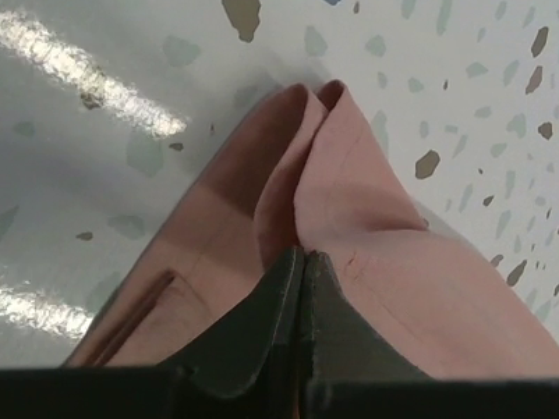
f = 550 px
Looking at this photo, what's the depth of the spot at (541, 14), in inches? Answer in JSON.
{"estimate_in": 11.6}
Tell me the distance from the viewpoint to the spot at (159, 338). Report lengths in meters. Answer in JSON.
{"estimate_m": 0.207}
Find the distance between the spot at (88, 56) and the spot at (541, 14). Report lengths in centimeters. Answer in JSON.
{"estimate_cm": 25.4}
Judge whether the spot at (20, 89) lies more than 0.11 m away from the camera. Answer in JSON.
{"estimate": true}
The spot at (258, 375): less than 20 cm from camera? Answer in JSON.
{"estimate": true}
